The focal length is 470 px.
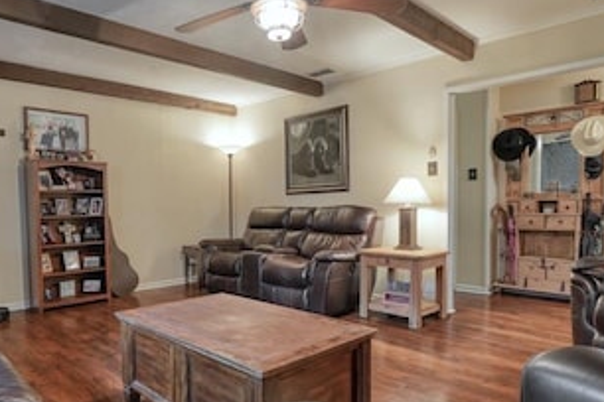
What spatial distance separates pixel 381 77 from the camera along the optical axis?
15.9 ft

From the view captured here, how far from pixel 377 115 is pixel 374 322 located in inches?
83.2

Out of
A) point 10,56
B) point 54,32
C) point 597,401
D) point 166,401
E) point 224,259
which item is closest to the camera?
point 597,401

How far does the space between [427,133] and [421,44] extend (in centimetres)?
78

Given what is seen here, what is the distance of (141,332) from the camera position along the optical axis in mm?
2077

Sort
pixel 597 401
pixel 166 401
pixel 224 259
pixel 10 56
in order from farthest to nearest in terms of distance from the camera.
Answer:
1. pixel 224 259
2. pixel 10 56
3. pixel 166 401
4. pixel 597 401

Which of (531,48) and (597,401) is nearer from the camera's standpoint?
(597,401)

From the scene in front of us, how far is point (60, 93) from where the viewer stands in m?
4.47

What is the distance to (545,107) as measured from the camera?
16.8 feet

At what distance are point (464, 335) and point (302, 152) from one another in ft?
9.10

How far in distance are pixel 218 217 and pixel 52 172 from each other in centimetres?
220

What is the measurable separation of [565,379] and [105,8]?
10.7 ft

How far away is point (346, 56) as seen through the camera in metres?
4.46

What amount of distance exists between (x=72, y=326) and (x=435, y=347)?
2.77 meters

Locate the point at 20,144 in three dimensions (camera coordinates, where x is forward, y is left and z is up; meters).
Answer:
(4.19, 2.70, 0.53)

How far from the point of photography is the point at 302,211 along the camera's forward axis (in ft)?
16.6

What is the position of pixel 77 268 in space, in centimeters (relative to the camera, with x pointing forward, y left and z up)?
(439, 226, -69)

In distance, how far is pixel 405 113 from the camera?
15.3 feet

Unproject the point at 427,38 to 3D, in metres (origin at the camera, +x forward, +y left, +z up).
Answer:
(3.61, -0.87, 1.17)

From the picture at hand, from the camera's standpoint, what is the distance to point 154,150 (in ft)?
17.4

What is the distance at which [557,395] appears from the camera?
118cm

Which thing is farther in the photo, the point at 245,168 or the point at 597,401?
the point at 245,168
